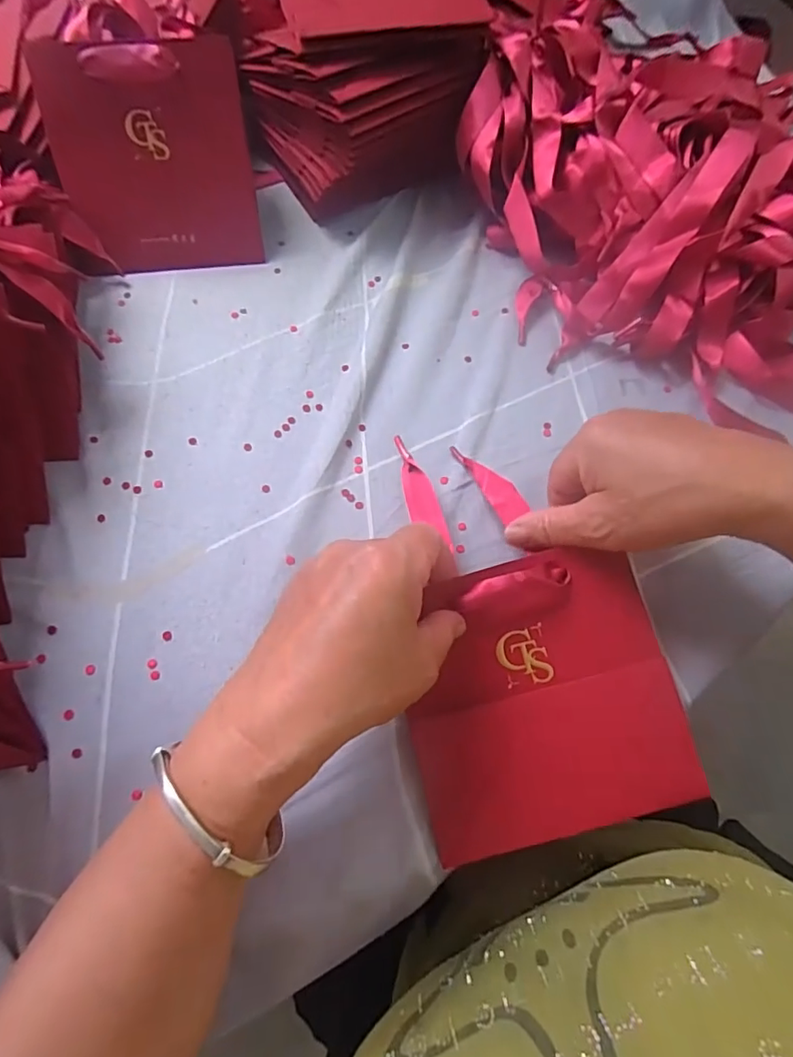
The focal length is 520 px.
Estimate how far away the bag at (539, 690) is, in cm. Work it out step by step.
Edges: (506, 562), (577, 833)
True size ≈ 15.1 cm
Apparent size = √((577 - 506)² + (833 - 562)²) = 280 px
Depth = focal length · true size / apparent size = 520 · 15.1 / 280 = 28.0 cm
